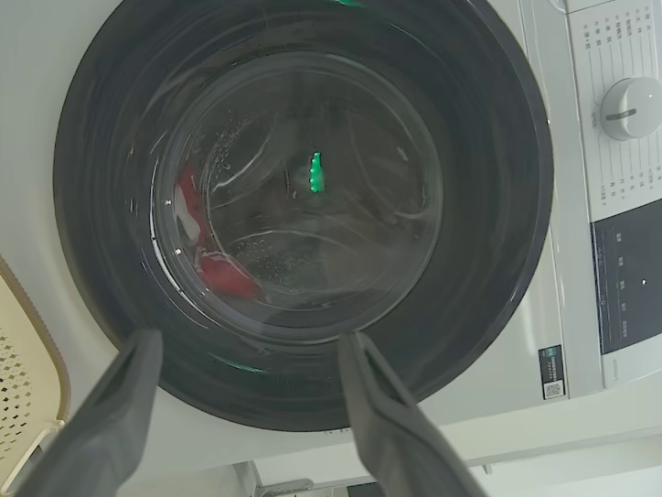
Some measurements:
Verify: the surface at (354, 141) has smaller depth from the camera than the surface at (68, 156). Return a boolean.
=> false
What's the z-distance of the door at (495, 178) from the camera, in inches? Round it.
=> 18
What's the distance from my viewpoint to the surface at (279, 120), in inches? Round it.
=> 19
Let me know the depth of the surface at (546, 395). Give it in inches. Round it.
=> 20
